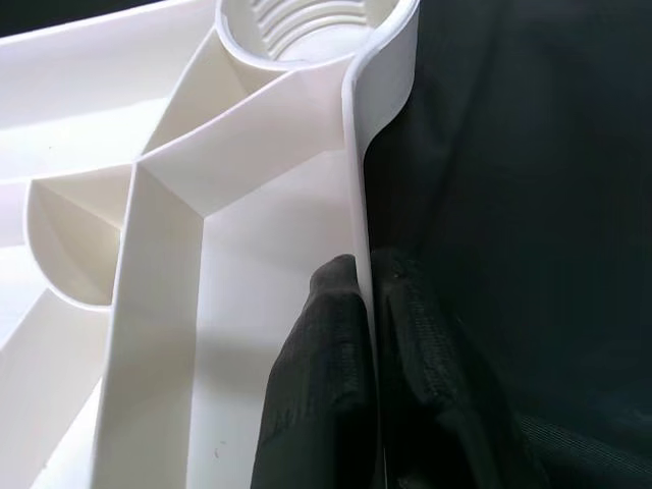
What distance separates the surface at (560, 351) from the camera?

8.9 cm

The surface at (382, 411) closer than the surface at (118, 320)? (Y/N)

Y

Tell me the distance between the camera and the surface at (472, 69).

12.5 cm

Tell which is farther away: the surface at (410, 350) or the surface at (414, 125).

the surface at (414, 125)

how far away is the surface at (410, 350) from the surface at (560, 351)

4.9 cm

